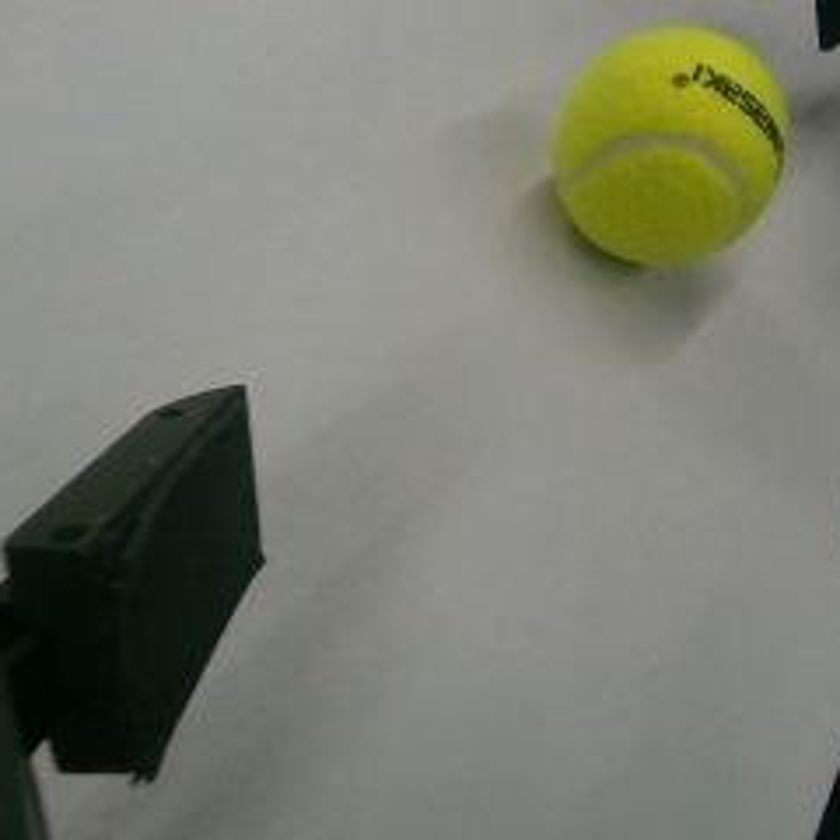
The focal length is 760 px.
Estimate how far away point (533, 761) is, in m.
0.160
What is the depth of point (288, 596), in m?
0.157
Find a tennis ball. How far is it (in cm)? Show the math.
Position in the image: (673, 120)
Edges: (554, 147), (785, 147)
Size in the image = 785 - 554 = 231 px
True size ≈ 6.3 cm
Distance = focal length · true size / size in the image = 760 · 6.3 / 231 = 20.7 cm
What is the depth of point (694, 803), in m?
0.169
